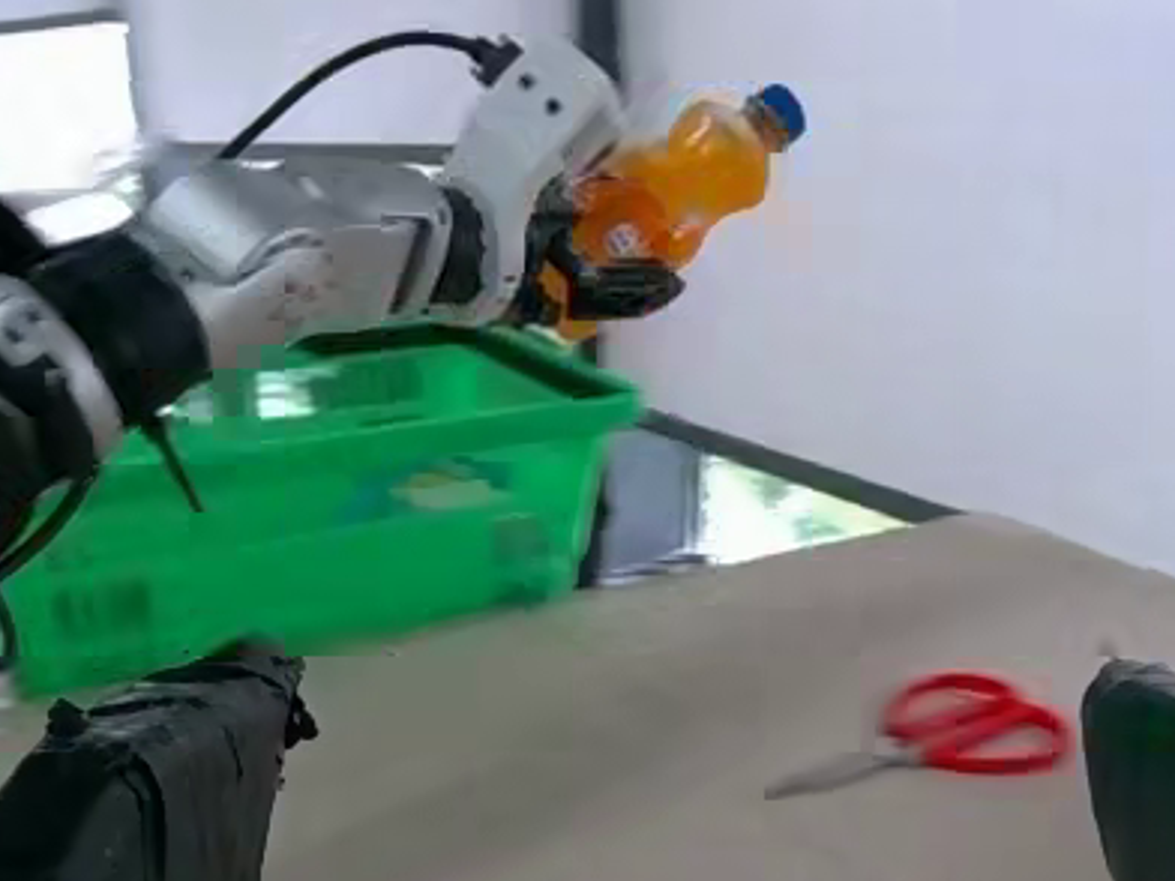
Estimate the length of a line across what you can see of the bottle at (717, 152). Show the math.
True size ≈ 10.0 cm
Edges: (588, 260), (789, 94)
Size in the image = √((789 − 588)² + (260 − 94)²) = 261 px
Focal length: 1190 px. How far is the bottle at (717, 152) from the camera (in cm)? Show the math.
Distance from the camera = focal length × true size / size in the image = 1190 × 10.0 / 261 = 45.6 cm
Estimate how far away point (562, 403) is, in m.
0.69
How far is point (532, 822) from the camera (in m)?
0.51
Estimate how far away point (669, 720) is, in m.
0.59
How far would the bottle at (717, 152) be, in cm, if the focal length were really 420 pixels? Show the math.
Distance from the camera = focal length × true size / size in the image = 420 × 10.0 / 261 = 16.1 cm
